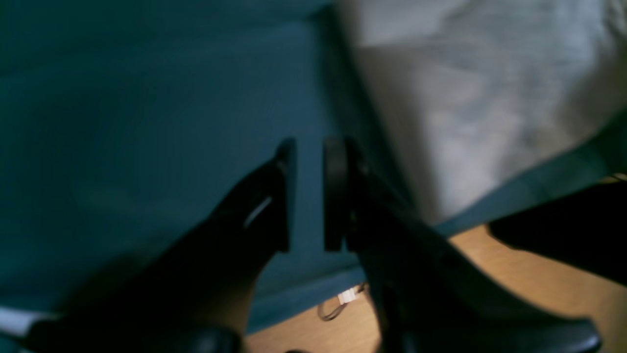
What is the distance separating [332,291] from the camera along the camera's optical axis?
0.598 feet

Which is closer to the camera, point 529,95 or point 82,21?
point 82,21

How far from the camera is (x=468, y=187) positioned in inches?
7.42

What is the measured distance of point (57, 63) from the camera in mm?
144

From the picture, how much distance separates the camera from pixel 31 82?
0.143 meters

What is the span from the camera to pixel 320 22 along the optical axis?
16.4cm

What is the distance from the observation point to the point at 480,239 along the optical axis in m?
1.076

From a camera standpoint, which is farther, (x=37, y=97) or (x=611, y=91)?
(x=611, y=91)

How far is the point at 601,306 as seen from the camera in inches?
47.85

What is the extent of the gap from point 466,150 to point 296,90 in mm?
124

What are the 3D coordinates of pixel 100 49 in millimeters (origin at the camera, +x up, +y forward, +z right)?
(72, 147, -122)

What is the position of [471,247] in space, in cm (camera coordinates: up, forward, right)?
(-27.4, 107.1, 61.7)

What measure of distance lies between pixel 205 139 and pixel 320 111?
72 mm

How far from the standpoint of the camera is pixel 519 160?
19.4cm

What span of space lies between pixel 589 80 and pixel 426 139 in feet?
0.460

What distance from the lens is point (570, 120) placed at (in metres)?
0.198

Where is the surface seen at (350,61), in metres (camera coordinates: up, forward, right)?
(0.075, 0.169, 0.020)

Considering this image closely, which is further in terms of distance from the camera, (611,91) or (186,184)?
(611,91)

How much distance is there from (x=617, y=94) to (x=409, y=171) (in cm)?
18.4

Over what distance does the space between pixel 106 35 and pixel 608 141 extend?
35.5 centimetres

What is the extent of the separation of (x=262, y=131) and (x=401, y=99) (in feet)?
0.304
